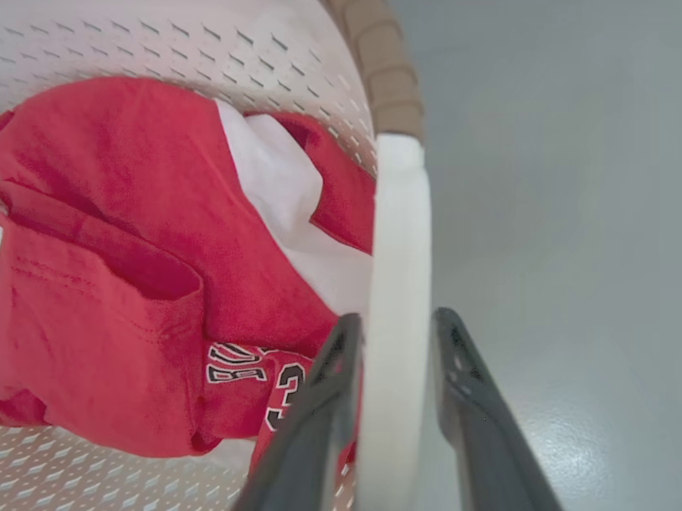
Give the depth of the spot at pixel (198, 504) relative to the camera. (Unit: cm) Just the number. 21.0
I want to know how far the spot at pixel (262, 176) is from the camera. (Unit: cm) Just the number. 15.0
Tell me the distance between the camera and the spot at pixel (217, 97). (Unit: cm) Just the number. 16.6
